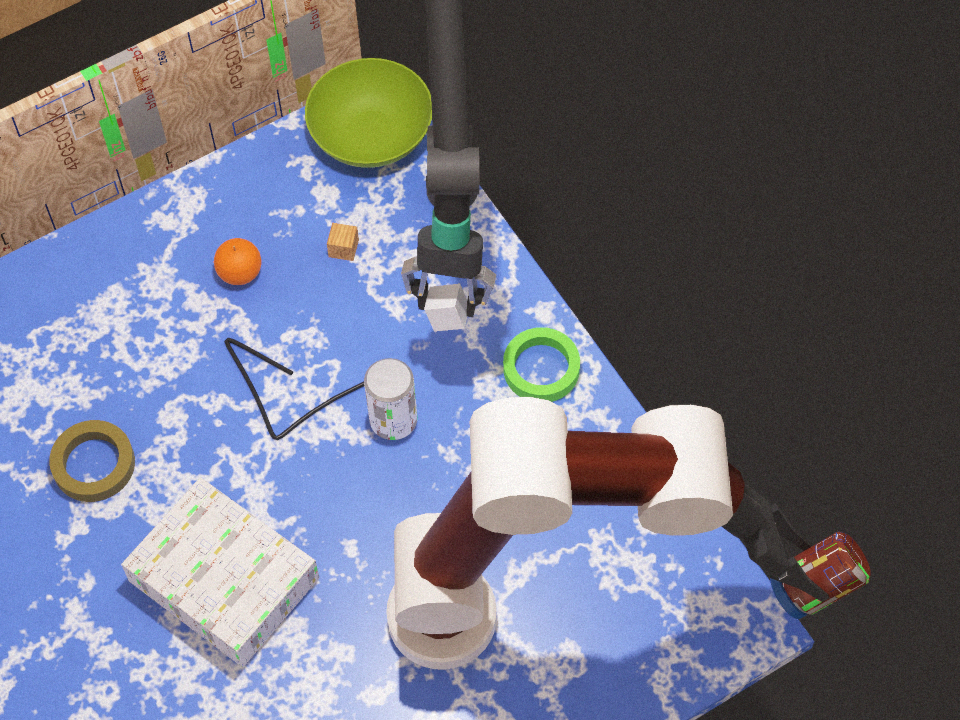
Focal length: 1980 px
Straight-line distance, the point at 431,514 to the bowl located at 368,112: 2.6 feet.
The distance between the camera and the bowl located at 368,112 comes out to 9.7 feet.
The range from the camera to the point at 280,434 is 8.9 feet.
